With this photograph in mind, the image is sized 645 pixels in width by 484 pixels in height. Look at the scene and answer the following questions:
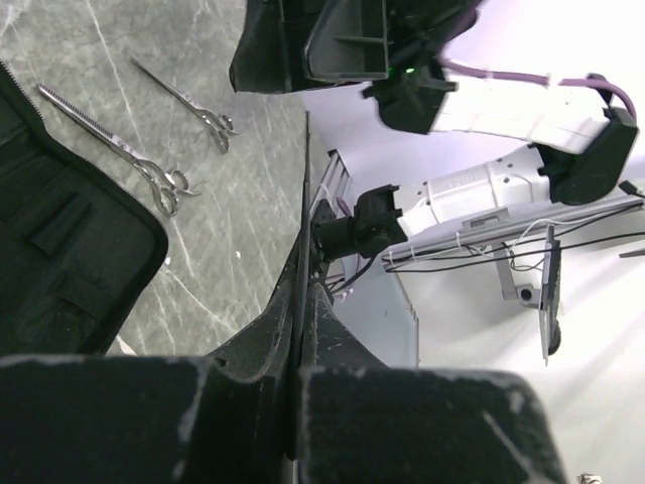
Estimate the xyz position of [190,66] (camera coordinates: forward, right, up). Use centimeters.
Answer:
(46.4, -15.4, 21.1)

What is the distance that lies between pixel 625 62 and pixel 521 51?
0.533 ft

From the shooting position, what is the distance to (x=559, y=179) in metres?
0.47

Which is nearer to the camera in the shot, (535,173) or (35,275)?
(35,275)

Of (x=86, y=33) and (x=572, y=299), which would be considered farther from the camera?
(x=572, y=299)

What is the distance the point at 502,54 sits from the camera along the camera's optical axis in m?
0.68

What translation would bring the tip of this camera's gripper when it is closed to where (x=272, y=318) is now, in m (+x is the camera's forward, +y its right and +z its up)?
(-0.044, -0.007, -0.002)

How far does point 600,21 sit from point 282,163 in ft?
1.81

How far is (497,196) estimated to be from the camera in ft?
1.66

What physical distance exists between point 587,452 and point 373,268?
846 millimetres

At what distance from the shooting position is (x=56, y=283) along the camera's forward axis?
0.24m

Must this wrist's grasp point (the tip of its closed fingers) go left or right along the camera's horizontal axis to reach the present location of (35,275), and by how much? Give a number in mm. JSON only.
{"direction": "left", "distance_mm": 168}

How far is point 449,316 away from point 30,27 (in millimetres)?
1050

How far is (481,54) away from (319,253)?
452 millimetres

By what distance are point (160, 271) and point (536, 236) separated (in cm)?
77.2

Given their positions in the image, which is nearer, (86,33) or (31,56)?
(31,56)

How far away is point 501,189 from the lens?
1.646 ft

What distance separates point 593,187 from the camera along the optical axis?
0.46 metres

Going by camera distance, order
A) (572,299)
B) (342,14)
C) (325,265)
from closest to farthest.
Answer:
(342,14), (325,265), (572,299)

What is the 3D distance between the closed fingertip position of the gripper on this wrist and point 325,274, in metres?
0.48

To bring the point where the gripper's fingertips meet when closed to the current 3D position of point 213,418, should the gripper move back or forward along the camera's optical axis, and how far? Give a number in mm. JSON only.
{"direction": "back", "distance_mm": 109}

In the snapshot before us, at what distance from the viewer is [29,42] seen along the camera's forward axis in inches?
11.46

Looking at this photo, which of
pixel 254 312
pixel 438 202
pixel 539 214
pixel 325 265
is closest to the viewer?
pixel 254 312

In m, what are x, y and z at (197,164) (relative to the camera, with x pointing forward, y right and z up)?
(0.429, -0.135, 0.087)

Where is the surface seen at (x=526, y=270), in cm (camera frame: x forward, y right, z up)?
(90.2, 47.3, -6.0)

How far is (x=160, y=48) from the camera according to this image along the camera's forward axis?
423 millimetres

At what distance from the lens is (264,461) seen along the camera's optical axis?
6.7 centimetres
